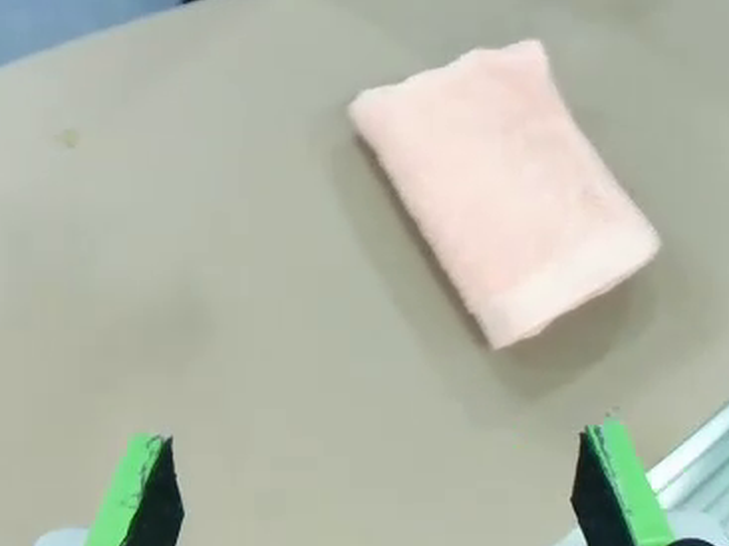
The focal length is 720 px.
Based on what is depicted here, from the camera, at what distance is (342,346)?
1.884 ft

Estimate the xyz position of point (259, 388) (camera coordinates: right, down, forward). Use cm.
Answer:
(-8.1, 8.9, 54.6)

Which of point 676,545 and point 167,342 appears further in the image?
point 167,342

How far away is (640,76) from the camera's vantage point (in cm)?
77.8

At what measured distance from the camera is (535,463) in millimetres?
580

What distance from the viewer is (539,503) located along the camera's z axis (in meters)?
0.569

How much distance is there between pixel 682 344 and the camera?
2.168 ft

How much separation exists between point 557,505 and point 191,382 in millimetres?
317

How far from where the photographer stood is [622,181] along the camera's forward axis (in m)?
0.711

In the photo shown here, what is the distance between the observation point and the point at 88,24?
160.7 centimetres

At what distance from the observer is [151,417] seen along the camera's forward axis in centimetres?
51.5

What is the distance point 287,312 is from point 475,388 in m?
0.168

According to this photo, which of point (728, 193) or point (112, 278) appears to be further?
point (728, 193)

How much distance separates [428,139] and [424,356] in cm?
18.0

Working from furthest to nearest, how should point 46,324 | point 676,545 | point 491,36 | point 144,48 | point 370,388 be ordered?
point 491,36 → point 144,48 → point 370,388 → point 46,324 → point 676,545

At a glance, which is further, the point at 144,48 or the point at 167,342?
the point at 144,48

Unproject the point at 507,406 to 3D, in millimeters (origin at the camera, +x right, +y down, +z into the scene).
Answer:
(120, 113, 593)

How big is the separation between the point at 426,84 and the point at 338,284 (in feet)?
0.624

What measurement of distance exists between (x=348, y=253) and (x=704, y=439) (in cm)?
52.3

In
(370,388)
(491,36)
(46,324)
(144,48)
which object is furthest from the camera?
(491,36)

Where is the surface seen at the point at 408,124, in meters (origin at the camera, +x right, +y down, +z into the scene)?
(0.037, -0.125, 0.595)

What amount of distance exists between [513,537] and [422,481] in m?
0.092

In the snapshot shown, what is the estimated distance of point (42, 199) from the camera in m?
0.551
